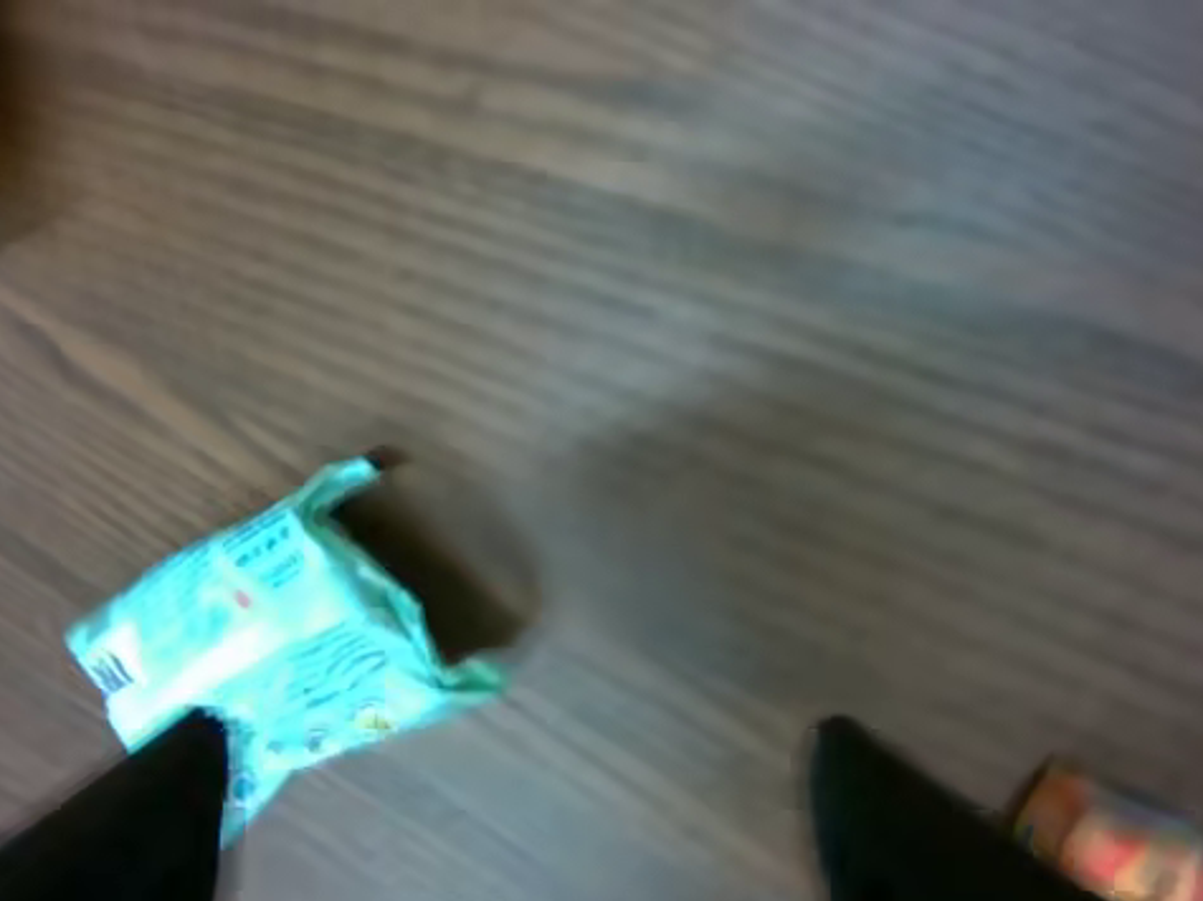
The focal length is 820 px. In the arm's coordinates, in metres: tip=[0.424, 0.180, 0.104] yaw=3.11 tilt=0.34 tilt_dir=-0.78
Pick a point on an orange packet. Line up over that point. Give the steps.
Orange packet: pixel (1118, 836)
Going straight down, the gripper lands at: (654, 511)
Offset right in the picture: about 0.098 m
Offset up in the picture: about -0.055 m
Picture right, in the arm's axes = (cos(yaw), sin(yaw)) = (cos(3.11), sin(3.11)) = (-1.000, 0.032)
Picture up, in the arm's axes = (-sin(yaw), cos(yaw)) = (-0.032, -1.000)
Move = offset right * picture right + offset up * picture up = 0.098 * (-1.000, 0.032) + (-0.055) * (-0.032, -1.000) = (-0.096, 0.058) m
New position = tip + move = (0.424, 0.180) + (-0.096, 0.058) = (0.328, 0.238) m
Distance to move = sqrt((-0.096)^2 + 0.058^2) = 0.112 m
Already lined up (within 0.02 m)? 0.112 >= 0.02, so no
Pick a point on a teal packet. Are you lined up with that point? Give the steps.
Teal packet: pixel (257, 621)
Going straight down, the gripper lands at: (654, 511)
Offset right in the picture: about -0.088 m
Offset up in the picture: about -0.026 m
Picture right, in the arm's axes = (cos(yaw), sin(yaw)) = (cos(3.11), sin(3.11)) = (-1.000, 0.032)
Picture up, in the arm's axes = (-sin(yaw), cos(yaw)) = (-0.032, -1.000)
Move = offset right * picture right + offset up * picture up = -0.088 * (-1.000, 0.032) + (-0.026) * (-0.032, -1.000) = (0.089, 0.023) m
New position = tip + move = (0.424, 0.180) + (0.089, 0.023) = (0.513, 0.203) m
Distance to move = sqrt(0.089^2 + 0.023^2) = 0.092 m
Lined up (within 0.02 m)? 0.092 >= 0.02, so no
